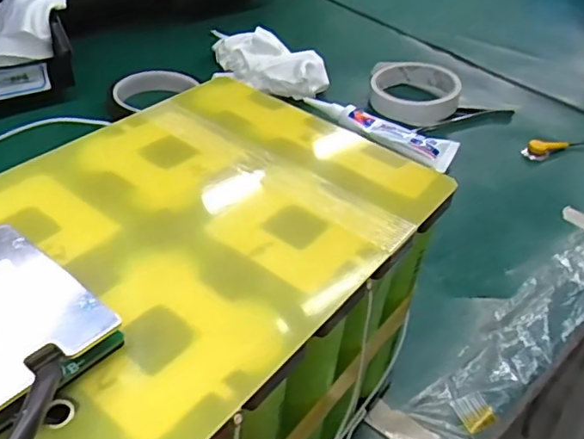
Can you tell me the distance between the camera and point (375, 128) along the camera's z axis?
50.7cm

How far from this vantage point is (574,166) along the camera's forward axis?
518mm

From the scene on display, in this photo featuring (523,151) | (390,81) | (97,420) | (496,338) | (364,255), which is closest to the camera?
(97,420)

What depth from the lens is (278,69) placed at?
0.55m

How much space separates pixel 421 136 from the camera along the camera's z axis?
49.6 cm

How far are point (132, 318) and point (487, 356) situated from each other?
0.803ft

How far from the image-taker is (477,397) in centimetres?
31.9

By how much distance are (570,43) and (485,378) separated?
0.83m

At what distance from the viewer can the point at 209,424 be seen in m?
0.15

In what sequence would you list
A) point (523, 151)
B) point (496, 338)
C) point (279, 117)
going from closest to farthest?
point (279, 117) → point (496, 338) → point (523, 151)

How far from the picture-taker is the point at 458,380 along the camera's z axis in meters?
0.33

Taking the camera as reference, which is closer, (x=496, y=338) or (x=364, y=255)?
(x=364, y=255)

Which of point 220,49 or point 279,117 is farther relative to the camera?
point 220,49

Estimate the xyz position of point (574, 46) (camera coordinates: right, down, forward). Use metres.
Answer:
(0.488, -0.298, 0.965)

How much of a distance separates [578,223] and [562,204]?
1.05 inches

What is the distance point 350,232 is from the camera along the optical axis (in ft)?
0.68

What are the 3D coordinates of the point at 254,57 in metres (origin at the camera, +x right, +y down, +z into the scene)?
(-0.038, -0.161, 0.555)

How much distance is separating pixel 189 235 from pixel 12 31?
16.22 inches

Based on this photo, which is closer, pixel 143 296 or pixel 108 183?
pixel 143 296

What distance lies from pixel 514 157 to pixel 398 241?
368mm

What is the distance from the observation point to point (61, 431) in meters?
0.14

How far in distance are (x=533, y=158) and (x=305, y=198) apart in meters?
0.37

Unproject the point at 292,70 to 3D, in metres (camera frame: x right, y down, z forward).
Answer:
(0.001, -0.145, 0.544)
